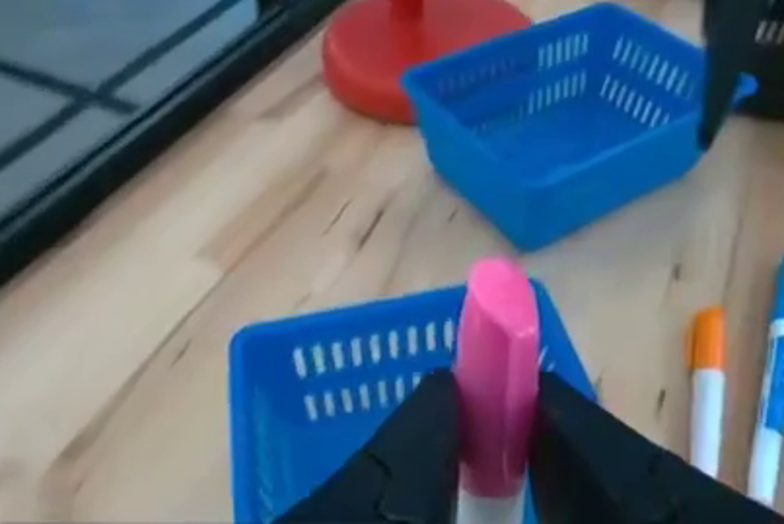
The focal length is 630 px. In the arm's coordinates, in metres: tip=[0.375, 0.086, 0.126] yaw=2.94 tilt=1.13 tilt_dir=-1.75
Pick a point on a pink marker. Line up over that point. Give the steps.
Pink marker: pixel (497, 355)
Spot straight below the gripper: (496, 402)
Gap right in the picture ≈ -0.001 m
Gap up in the picture ≈ -0.006 m, after correcting for the viewing angle (in raw pixels, the point is above the landing spot)
Picture right, in the arm's axes = (cos(yaw), sin(yaw)) = (cos(2.94), sin(2.94)) = (-0.980, 0.200)
Picture up, in the arm's axes = (-sin(yaw), cos(yaw)) = (-0.200, -0.980)
Move = gap right · picture right + gap up · picture up = -0.001 · (-0.980, 0.200) + (-0.006) · (-0.200, -0.980) = (0.002, 0.006) m
Goal = tip + move = (0.375, 0.086) + (0.002, 0.006) = (0.377, 0.092) m
Distance to move = √(0.002² + 0.006²) = 0.006 m
Lined up to begin with (within 0.02 m)? 0.006 < 0.02, so yes
